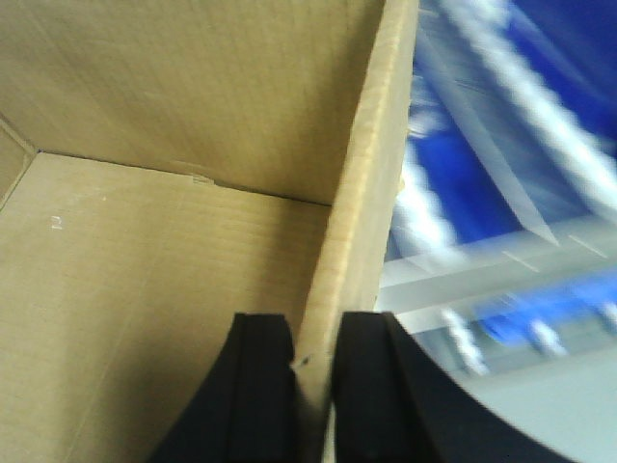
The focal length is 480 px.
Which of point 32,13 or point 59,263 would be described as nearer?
point 32,13

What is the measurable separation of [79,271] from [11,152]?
0.115 meters

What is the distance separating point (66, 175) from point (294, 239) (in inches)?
7.44

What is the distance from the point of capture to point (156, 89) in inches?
11.06

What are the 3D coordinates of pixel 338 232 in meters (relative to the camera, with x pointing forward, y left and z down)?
(0.113, -0.007, 0.004)

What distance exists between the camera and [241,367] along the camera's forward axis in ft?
0.299

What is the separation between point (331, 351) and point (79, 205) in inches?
12.32

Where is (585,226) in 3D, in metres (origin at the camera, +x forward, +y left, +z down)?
(0.380, -0.219, 0.008)

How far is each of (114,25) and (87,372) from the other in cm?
20.5

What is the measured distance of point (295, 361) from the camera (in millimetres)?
94

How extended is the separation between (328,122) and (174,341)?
162 millimetres

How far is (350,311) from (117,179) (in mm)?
295

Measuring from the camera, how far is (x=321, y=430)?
0.309 feet

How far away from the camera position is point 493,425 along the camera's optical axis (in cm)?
7.0

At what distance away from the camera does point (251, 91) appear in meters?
0.259

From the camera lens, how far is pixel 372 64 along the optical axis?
142 mm

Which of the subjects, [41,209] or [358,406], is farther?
[41,209]

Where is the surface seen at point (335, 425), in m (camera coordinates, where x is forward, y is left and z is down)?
(0.081, -0.004, 0.035)

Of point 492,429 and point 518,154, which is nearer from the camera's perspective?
point 492,429

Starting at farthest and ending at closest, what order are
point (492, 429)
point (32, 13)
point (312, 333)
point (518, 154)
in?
point (518, 154) > point (32, 13) > point (312, 333) > point (492, 429)

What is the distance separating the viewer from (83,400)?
28.8 centimetres

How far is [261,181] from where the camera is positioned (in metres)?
0.333

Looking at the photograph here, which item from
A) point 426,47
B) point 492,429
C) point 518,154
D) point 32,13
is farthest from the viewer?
point 426,47
